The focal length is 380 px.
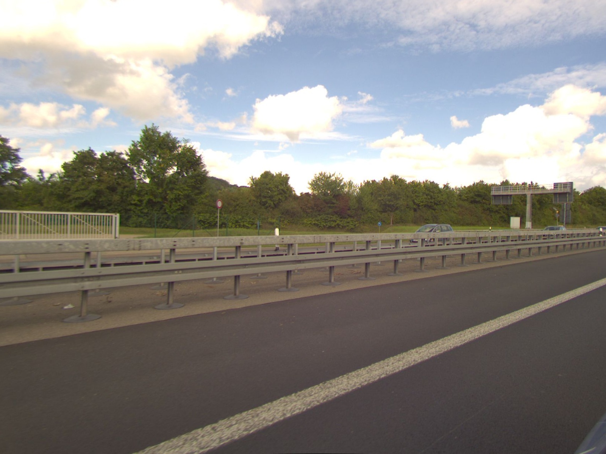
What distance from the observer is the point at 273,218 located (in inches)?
2849

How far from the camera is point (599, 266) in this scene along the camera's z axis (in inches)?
510

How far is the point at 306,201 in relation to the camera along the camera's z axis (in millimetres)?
73294

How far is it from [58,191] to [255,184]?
3691 cm

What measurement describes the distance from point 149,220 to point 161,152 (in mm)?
7711

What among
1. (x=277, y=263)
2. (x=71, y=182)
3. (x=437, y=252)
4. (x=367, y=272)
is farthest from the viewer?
(x=71, y=182)

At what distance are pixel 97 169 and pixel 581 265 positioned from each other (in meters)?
43.2

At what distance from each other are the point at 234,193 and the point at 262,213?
628cm

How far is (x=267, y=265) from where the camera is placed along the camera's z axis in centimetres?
771

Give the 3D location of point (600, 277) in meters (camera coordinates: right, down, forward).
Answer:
(8.52, 1.38, 10.39)

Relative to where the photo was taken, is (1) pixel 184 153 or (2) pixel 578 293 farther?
(1) pixel 184 153

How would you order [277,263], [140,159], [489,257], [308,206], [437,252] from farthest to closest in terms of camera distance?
[308,206] > [140,159] > [489,257] > [437,252] > [277,263]

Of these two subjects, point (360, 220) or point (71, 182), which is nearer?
point (71, 182)

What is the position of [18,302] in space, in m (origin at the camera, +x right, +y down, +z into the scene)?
(-5.32, 1.36, 7.32)

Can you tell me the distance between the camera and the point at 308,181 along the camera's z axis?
256 feet

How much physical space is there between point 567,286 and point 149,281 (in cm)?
912

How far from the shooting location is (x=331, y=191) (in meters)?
75.1

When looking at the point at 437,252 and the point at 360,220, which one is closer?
the point at 437,252

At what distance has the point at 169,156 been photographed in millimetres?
43788

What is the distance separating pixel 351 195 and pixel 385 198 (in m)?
20.8

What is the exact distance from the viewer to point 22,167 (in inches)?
1583

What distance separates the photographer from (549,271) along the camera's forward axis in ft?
37.2

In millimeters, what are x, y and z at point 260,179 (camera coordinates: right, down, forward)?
(-8093, -8763, 72193)
